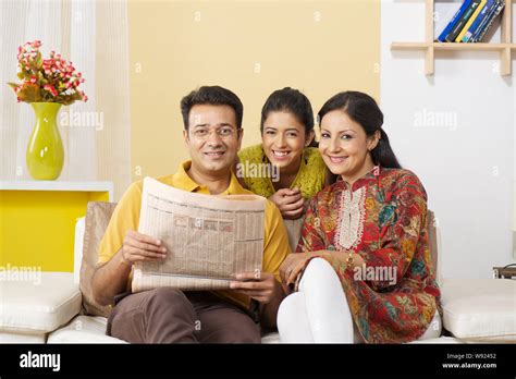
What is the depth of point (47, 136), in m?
2.78
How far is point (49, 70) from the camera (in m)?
2.71
